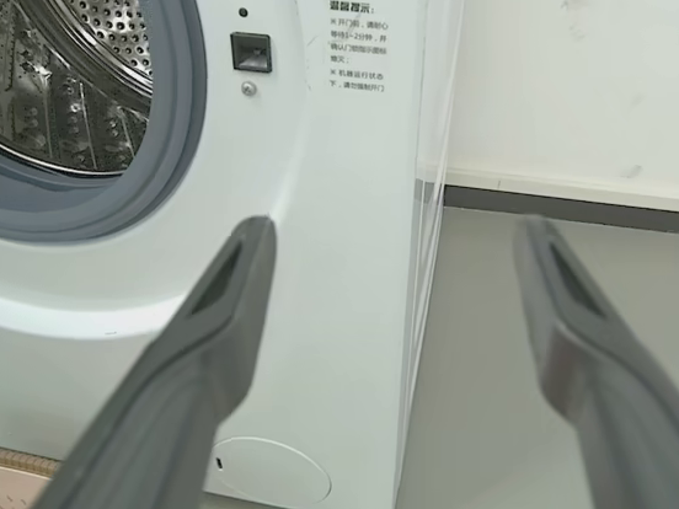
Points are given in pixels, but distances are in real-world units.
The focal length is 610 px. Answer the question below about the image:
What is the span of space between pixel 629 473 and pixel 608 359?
1.6 centimetres

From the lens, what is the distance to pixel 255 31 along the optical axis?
1.078 feet

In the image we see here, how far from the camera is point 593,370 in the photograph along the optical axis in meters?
0.080

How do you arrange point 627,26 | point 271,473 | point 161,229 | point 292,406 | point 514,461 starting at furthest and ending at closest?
point 627,26 > point 514,461 > point 271,473 > point 292,406 > point 161,229

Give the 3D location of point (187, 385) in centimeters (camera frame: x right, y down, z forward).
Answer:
(-1.9, 1.6, 7.8)

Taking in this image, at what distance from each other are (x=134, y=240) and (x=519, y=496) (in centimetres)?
46.8

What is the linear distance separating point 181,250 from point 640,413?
0.406 metres

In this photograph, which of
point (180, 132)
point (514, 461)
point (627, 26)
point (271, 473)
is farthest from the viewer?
point (627, 26)

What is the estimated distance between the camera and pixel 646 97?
0.840 metres

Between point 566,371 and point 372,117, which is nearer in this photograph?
point 566,371

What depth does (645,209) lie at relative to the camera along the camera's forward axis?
0.951 metres

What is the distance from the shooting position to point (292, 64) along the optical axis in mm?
331

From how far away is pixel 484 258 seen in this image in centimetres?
94.2

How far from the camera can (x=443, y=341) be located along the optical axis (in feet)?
2.665

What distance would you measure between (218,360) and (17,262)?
48.1cm

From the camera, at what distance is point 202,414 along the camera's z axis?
0.259 feet

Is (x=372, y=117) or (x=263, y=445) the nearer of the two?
(x=372, y=117)

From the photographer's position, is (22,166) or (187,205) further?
(22,166)

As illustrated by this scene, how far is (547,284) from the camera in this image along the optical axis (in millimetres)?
93

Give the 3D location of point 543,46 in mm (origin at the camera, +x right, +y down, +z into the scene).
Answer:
(295, -303, 836)

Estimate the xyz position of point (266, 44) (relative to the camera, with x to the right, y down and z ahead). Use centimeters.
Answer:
(-4.1, -11.7, 33.2)

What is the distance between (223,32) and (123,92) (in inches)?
19.58
